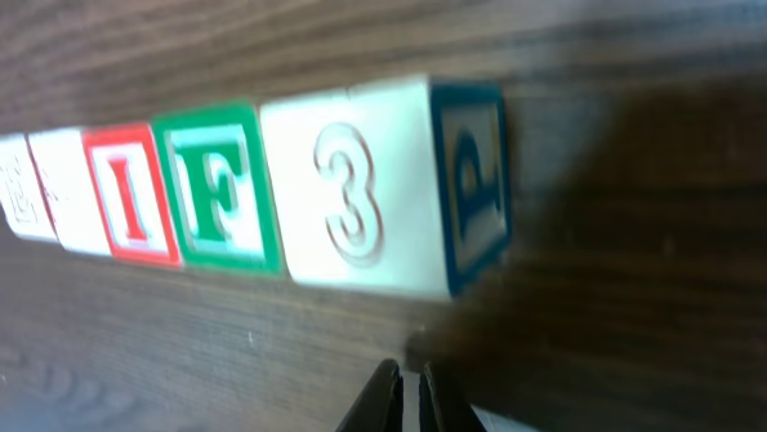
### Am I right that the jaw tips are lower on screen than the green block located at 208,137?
Yes.

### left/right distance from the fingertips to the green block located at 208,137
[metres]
Roughly 0.034 metres to the left.

